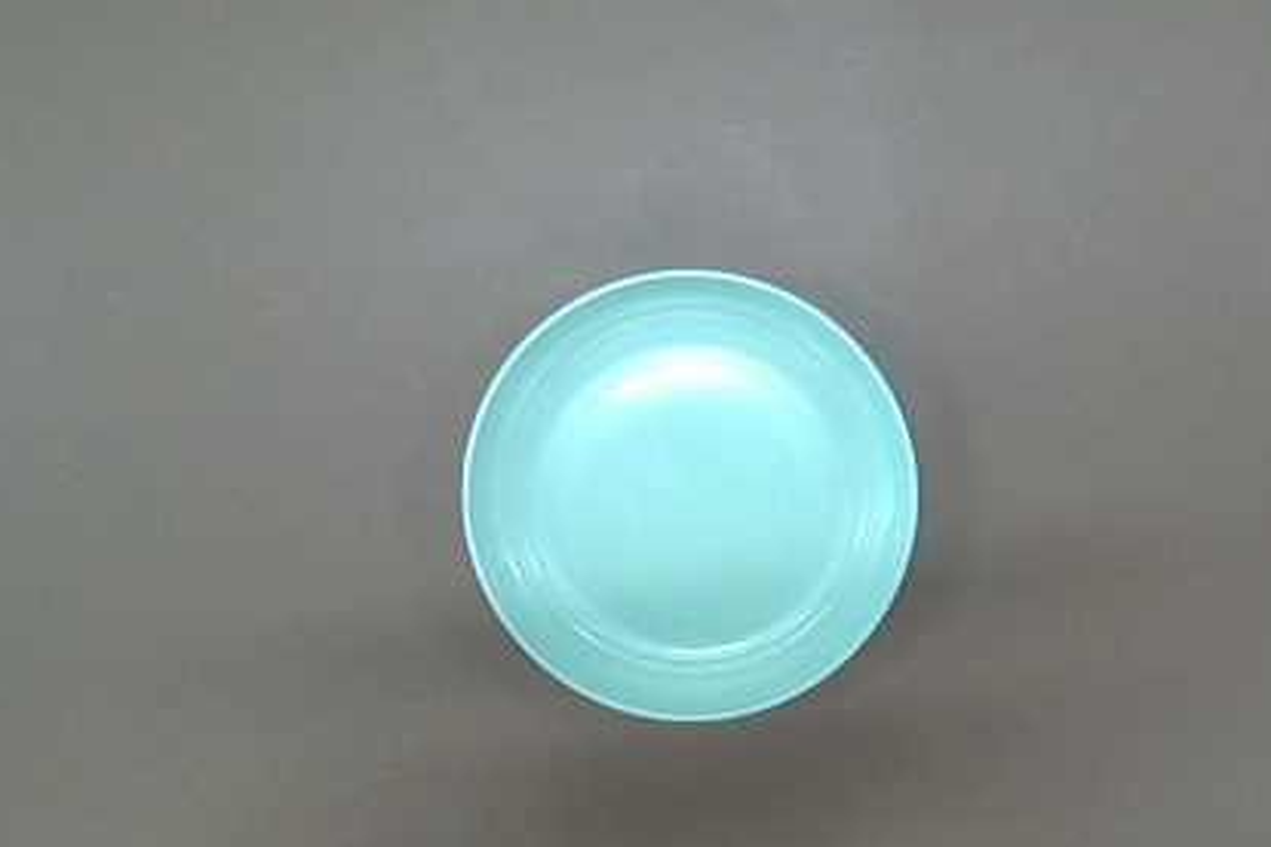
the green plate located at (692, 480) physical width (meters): 0.20
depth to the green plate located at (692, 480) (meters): 0.53
